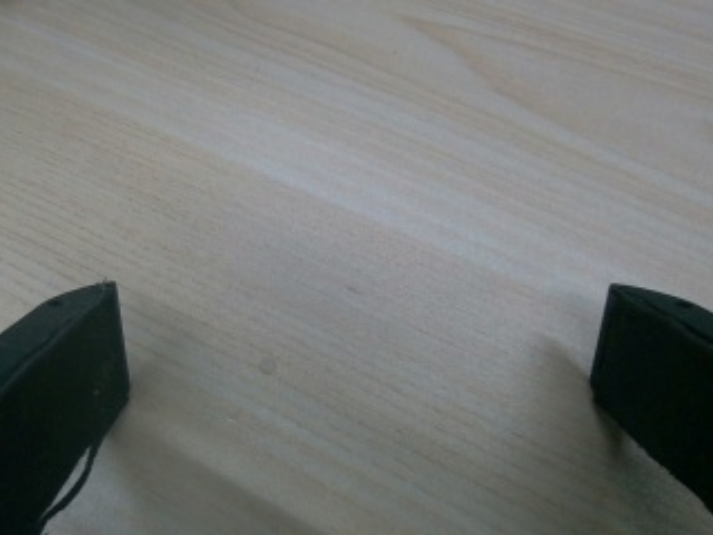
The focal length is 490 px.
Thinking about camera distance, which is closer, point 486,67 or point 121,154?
point 121,154

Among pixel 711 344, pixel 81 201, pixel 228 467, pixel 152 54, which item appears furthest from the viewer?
pixel 152 54

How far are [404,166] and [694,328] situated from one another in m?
0.07

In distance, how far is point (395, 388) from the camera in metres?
0.10

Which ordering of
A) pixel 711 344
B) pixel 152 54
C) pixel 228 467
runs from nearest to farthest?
1. pixel 711 344
2. pixel 228 467
3. pixel 152 54

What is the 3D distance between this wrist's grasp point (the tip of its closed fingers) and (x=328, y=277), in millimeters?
8

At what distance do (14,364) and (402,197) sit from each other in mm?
88

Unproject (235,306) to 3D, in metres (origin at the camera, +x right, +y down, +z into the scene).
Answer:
(-0.027, 0.009, 0.104)

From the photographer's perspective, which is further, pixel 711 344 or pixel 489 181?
pixel 489 181

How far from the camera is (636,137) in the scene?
0.13 m

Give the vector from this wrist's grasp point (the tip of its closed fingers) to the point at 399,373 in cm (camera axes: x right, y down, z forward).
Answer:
(1.0, 1.5, -1.2)

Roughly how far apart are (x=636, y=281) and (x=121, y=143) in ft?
0.42

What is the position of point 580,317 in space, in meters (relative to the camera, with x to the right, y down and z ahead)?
(0.048, 0.011, 0.109)

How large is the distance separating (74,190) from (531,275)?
4.37 inches

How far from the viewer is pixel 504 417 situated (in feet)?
0.32

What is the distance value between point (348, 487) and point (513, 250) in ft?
0.21

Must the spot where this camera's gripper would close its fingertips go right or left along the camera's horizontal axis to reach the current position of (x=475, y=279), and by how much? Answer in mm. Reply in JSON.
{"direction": "right", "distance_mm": 27}

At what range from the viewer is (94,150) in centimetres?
12.0

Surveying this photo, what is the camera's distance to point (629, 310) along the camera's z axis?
0.260 ft

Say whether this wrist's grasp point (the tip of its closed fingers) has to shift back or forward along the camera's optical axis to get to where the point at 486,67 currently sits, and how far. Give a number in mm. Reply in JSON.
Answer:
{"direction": "forward", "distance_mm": 28}

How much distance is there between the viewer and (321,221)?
4.53 inches

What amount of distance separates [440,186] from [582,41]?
0.07m

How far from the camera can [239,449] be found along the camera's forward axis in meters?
0.09

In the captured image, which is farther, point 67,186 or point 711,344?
point 67,186

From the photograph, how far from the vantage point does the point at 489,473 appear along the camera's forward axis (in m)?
0.09

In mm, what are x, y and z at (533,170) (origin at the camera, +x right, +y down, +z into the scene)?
(44, -24, 126)

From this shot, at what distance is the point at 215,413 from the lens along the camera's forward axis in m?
0.09
